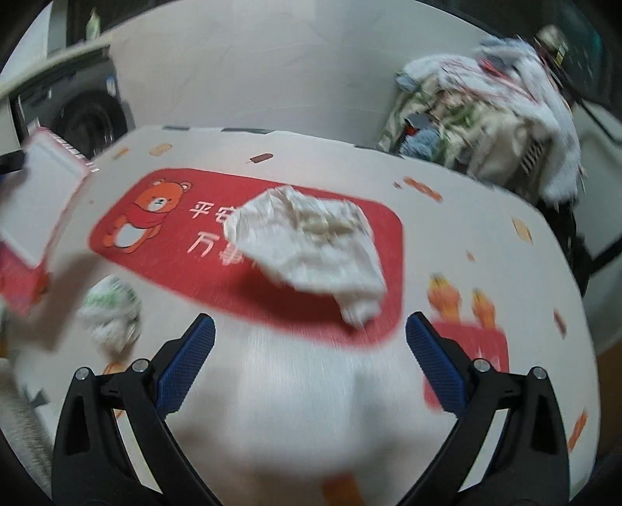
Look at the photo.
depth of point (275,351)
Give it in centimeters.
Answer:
Approximately 16 cm.
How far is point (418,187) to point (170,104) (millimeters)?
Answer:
About 1157 mm.
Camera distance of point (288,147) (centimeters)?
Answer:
Maybe 36 cm.
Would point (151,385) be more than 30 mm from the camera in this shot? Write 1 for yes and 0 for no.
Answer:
1
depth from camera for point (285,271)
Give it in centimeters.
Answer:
The camera is 15 cm from point (285,271).
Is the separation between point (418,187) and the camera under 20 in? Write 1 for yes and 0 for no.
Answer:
1
